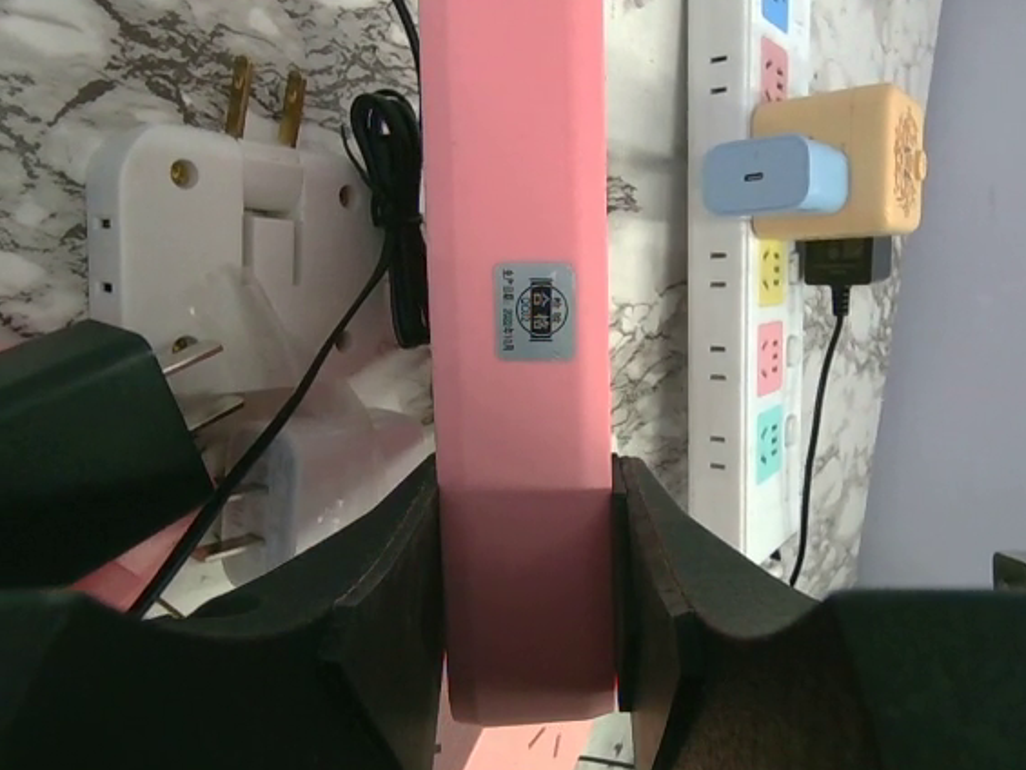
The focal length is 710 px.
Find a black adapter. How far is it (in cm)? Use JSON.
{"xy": [95, 463], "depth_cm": 11.4}
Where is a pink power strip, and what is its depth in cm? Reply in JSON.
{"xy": [511, 4], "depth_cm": 11.2}
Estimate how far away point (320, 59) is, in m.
0.180
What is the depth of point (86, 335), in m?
0.119
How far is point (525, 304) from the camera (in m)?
0.116
